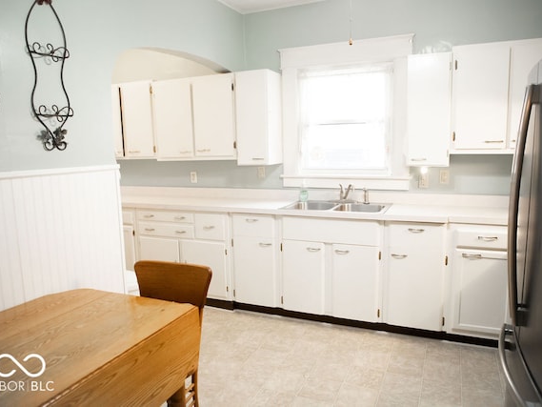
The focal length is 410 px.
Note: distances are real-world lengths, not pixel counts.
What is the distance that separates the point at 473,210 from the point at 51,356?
297 cm

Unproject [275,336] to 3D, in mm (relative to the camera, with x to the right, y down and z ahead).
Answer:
(36, 1032, 3176)

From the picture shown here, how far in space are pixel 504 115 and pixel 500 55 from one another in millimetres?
417

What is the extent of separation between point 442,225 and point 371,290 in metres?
0.72

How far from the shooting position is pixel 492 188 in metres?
3.26

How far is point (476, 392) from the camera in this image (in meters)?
2.43

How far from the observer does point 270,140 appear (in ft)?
12.3

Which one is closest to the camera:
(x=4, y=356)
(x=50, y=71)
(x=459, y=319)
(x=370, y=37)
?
(x=4, y=356)

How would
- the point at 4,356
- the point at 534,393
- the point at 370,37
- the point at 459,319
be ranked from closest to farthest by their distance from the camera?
the point at 534,393
the point at 4,356
the point at 459,319
the point at 370,37

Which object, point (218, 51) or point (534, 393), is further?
point (218, 51)

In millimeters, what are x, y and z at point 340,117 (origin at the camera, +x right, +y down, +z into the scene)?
(642, -792, 3788)

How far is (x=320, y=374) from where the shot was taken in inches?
104

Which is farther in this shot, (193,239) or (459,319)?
(193,239)

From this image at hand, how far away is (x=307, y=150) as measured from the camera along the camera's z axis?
3968 mm

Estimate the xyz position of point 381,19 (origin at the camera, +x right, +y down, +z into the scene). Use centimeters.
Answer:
(94, -156, 349)

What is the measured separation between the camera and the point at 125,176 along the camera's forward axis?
4.76 meters

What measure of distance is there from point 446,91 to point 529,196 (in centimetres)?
210

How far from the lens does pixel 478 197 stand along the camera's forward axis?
3303 millimetres

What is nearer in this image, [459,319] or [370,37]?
[459,319]

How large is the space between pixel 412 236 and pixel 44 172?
7.93 feet

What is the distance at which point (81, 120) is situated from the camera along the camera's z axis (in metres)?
2.37

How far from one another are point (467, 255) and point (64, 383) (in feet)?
8.51

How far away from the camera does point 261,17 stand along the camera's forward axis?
396 cm
